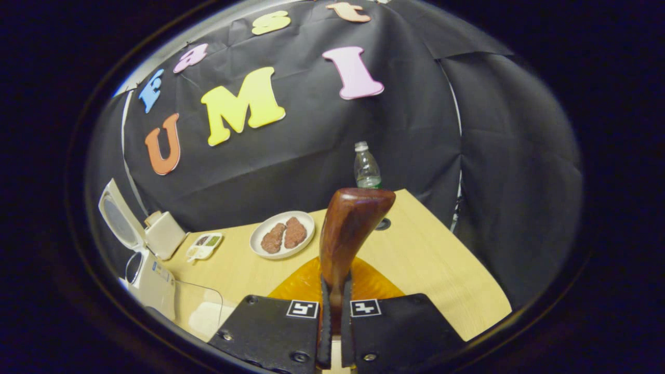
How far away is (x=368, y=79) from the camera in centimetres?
46.2

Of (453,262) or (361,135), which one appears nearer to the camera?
(453,262)

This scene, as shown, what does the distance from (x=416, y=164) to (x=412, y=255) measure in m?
0.50

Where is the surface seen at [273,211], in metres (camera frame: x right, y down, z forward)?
(-0.251, 0.102, 0.669)

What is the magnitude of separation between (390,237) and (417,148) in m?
0.47

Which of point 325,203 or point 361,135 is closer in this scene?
point 361,135

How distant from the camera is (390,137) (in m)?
0.59

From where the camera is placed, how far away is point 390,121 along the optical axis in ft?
1.85

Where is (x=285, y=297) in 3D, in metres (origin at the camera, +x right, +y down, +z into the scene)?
(-0.026, 0.069, 0.073)

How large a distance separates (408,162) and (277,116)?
21.87 inches

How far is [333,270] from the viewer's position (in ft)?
0.29

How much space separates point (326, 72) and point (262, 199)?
615mm

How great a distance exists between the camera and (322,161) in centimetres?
60.7

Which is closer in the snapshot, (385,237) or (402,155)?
(385,237)

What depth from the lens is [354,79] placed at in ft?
1.52

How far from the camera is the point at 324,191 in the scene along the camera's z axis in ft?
2.16

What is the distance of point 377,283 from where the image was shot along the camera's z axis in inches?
3.41

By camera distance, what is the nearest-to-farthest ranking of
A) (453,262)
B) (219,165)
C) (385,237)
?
1. (453,262)
2. (385,237)
3. (219,165)

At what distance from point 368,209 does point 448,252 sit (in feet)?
1.01

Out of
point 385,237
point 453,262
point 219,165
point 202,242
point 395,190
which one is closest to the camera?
point 453,262

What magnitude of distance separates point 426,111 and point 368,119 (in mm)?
266

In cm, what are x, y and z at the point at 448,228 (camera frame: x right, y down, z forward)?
(70.0, 26.0, 80.4)

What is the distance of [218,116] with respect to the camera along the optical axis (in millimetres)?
488
